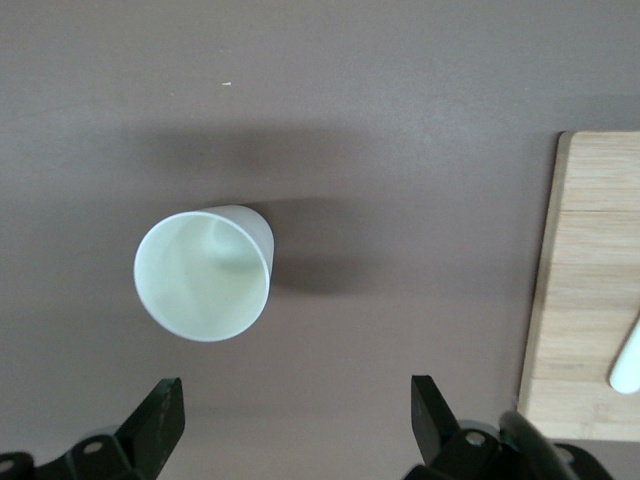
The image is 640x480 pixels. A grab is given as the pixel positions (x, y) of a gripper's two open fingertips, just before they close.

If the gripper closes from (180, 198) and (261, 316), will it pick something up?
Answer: Yes

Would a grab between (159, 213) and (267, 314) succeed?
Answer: Yes

